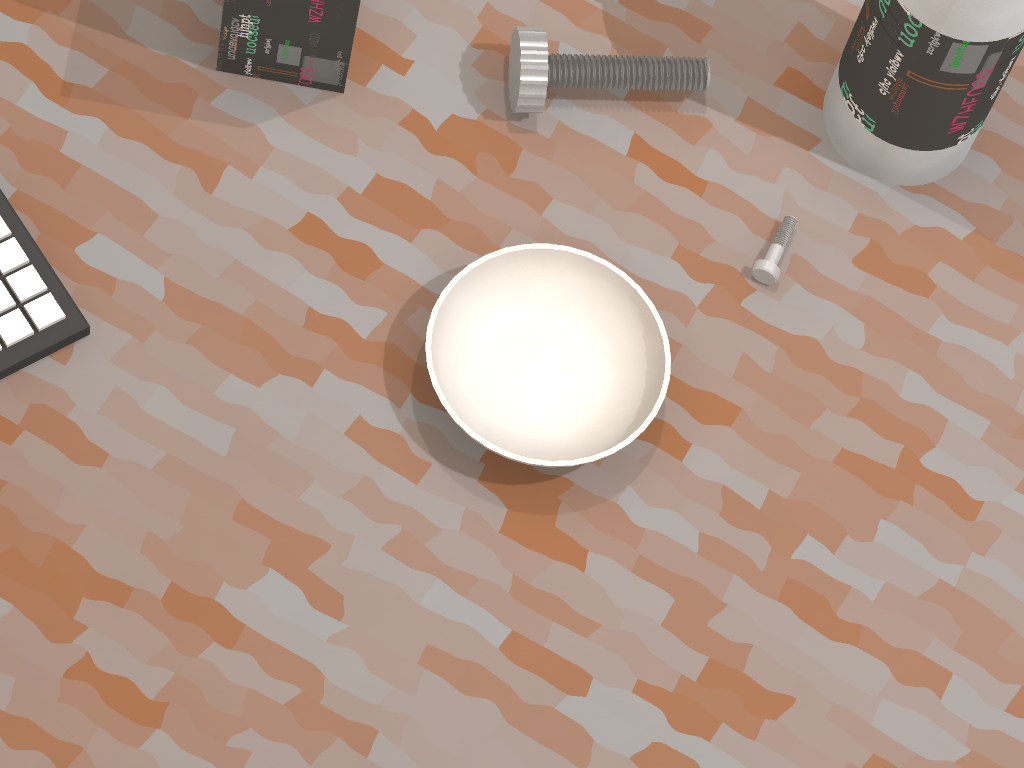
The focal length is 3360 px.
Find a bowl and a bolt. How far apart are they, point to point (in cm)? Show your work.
Bowl: pixel (548, 355), depth ≈ 181.3 cm
Bolt: pixel (591, 71), depth ≈ 186.2 cm
Offset in the image plane ≈ 16.0 cm
Depth offset = 186.2 − 181.3 = 4.9 cm
Distance = √(offset in the image plane² + depth offset²) = √(16.0² + 4.9²) = 16.7 cm
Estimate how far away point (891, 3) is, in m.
1.772
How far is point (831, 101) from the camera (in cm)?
188.9
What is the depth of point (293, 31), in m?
1.819
